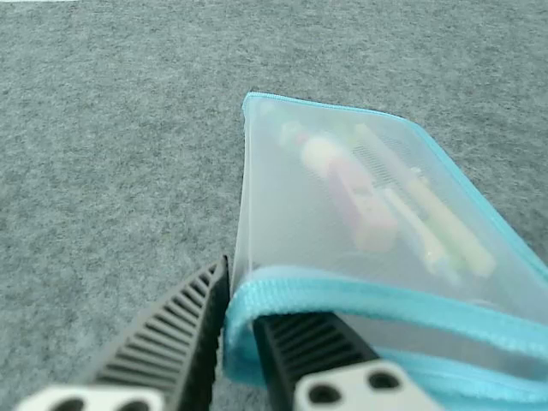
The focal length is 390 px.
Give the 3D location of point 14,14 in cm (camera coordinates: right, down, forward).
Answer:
(-21.3, -15.9, 31.6)

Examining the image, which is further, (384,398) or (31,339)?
(31,339)

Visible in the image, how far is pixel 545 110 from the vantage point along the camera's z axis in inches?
10.69

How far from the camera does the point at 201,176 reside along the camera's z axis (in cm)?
23.6

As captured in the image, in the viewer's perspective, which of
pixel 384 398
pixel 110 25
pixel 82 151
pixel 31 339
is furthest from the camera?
pixel 110 25

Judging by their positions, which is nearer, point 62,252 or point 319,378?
point 319,378

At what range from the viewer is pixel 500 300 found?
17.8cm

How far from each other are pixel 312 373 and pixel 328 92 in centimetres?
23.3

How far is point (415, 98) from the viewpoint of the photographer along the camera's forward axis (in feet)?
0.924

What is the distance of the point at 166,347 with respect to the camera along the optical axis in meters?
0.090

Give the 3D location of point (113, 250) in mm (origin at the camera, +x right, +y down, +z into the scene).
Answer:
(-87, 23, 211)

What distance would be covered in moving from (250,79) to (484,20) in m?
0.212

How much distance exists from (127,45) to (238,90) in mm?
98

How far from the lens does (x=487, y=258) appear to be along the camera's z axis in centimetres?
19.3

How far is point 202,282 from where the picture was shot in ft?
0.382

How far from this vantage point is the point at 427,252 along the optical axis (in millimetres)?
193

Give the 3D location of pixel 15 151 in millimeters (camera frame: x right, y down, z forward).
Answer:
(-162, -36, 244)

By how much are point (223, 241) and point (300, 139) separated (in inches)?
2.95

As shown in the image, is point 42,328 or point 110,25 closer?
point 42,328

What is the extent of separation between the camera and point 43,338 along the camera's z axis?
0.187 metres

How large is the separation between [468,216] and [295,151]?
0.331ft

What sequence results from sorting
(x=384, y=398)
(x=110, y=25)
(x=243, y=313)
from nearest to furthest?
1. (x=384, y=398)
2. (x=243, y=313)
3. (x=110, y=25)

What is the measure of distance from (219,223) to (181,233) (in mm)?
21
